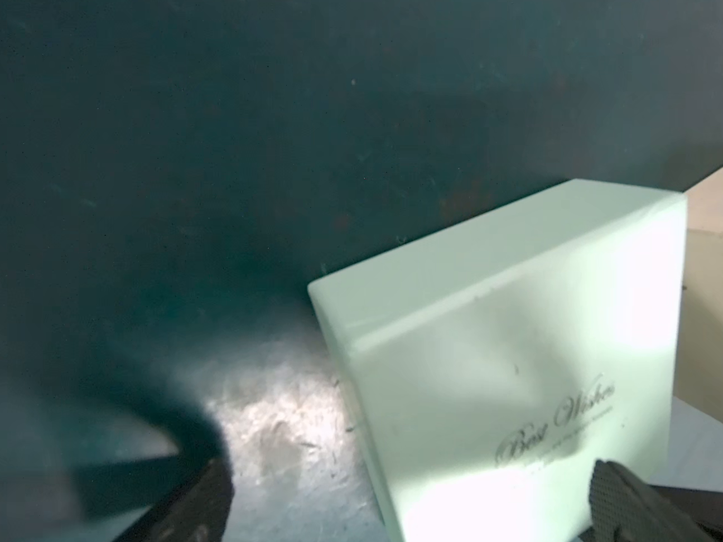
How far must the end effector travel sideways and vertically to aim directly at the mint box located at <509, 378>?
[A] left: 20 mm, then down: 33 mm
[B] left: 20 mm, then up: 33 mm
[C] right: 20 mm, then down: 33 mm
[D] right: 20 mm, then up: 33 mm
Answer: [D]
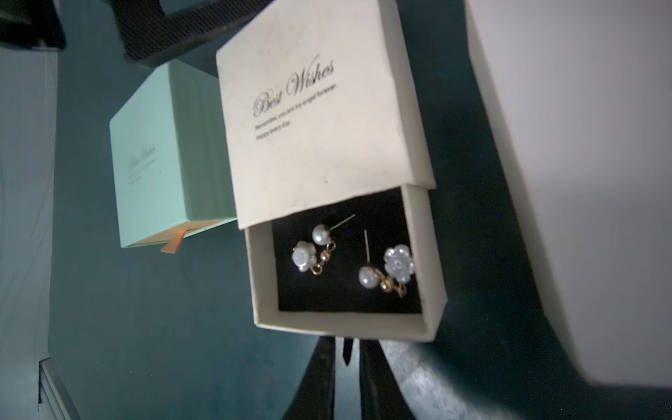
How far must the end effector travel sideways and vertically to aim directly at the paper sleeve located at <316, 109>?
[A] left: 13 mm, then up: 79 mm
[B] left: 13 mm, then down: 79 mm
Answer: [A]
